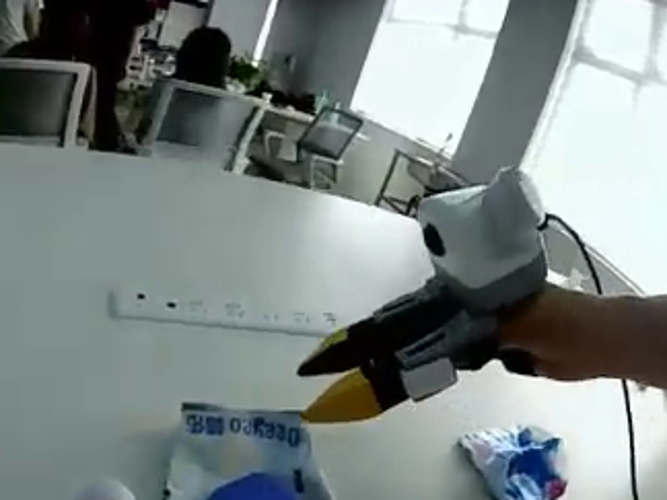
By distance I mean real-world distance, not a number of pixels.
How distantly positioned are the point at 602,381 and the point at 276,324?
2.599ft

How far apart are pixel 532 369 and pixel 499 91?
313.2 cm

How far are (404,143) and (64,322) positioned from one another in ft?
11.866

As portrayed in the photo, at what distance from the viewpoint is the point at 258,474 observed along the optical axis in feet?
0.889

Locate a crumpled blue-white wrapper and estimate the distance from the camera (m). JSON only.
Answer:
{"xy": [517, 463], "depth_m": 0.390}

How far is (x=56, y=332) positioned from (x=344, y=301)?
0.376 metres

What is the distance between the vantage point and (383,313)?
32.0cm

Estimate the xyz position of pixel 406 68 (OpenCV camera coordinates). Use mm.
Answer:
(769, -1750, 3920)

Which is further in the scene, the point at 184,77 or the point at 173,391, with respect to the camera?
the point at 184,77

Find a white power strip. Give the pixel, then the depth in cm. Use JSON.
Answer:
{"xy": [219, 309], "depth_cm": 45.5}

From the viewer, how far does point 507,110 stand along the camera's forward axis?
285.1 centimetres

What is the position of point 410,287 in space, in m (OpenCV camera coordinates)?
(0.135, 0.060, 0.753)

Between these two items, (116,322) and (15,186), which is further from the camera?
(15,186)

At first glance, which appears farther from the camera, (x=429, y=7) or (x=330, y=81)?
(x=330, y=81)

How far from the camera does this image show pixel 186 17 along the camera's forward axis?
544.4 centimetres

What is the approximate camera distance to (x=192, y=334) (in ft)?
1.311

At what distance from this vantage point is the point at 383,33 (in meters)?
4.267

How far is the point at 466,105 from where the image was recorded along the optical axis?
10.772ft

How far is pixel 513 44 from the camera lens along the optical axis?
280.7 centimetres
